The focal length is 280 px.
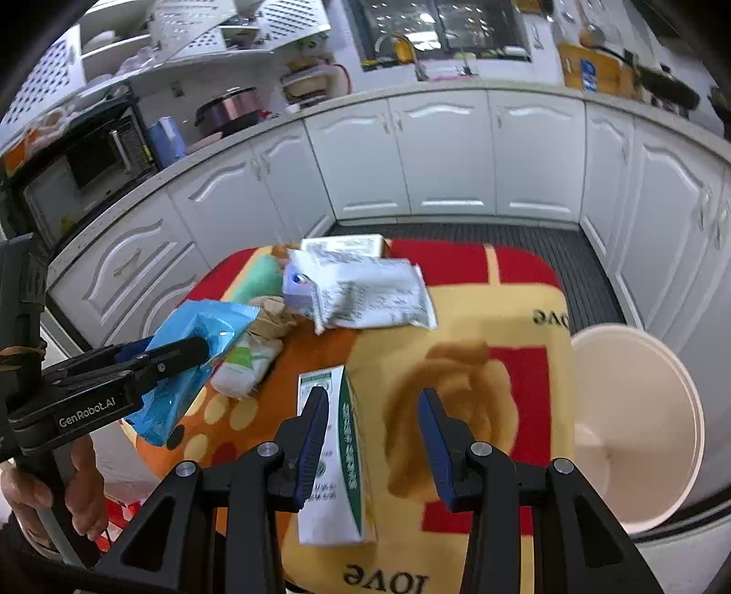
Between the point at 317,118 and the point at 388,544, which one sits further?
the point at 317,118

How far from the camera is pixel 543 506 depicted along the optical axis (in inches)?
2.18

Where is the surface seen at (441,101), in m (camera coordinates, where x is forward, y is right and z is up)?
(0.921, 0.323, 0.980)

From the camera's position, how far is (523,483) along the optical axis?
62 millimetres

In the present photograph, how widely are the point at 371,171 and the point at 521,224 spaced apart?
82.2cm

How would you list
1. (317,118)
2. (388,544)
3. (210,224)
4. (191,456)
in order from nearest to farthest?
(388,544)
(191,456)
(210,224)
(317,118)

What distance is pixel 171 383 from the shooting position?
0.14 metres

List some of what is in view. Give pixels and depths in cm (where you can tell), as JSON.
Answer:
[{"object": "white wrapper", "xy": [375, 297], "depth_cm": 24.6}, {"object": "packet", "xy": [179, 388], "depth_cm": 14.0}, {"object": "cream trash bin", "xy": [640, 430]}, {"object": "patterned cloth", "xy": [498, 320], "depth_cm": 24.8}]

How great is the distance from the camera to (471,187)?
3.944 ft

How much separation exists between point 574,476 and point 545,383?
0.16m

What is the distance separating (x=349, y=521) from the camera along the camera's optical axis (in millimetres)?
119

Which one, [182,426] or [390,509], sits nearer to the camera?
[390,509]

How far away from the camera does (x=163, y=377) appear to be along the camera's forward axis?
124 mm

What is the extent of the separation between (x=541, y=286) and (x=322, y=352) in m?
0.24

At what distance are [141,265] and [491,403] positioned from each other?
850 mm

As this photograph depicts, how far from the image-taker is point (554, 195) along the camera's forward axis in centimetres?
104.8

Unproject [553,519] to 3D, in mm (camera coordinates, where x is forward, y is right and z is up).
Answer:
(47, 47, -50)

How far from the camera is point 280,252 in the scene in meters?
0.45
